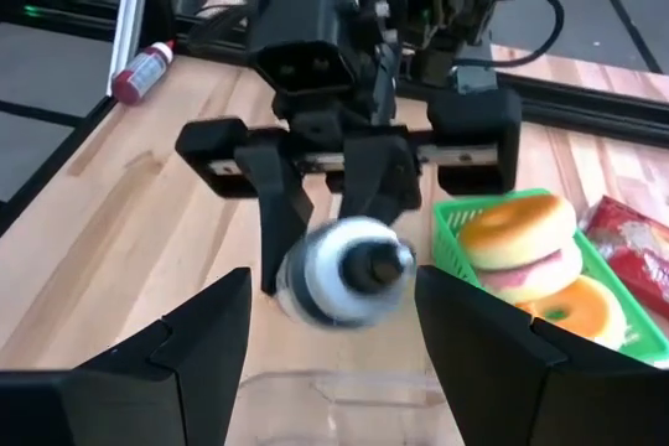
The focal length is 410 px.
Name the object, the bottle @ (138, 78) or the doughnut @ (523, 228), that is farther from the gripper's fingertips. bottle
Would the green basket @ (647, 346) be too far away for the gripper fingertips to reach if they can move at most 20 centimeters in a straight line? yes
Determine whether a 20 centimeters forward translation of the gripper moves the fingertips beyond the point level with the orange donut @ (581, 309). yes
Sideways direction to move the gripper toward the orange donut? right
